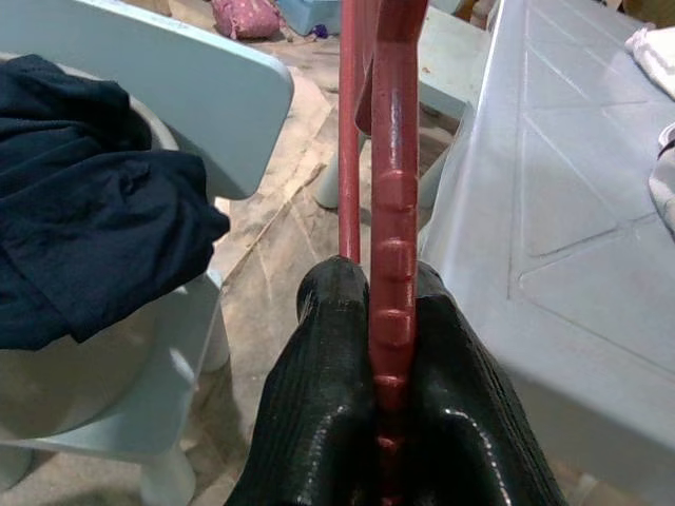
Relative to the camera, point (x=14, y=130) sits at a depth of 283 millimetres.
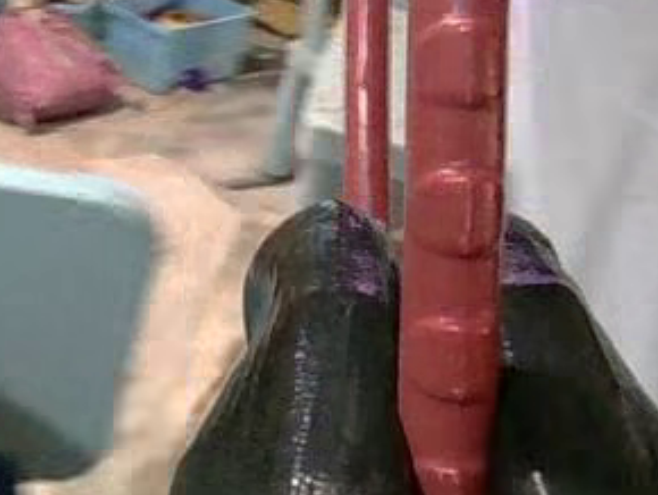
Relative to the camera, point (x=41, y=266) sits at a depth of 474 millimetres.
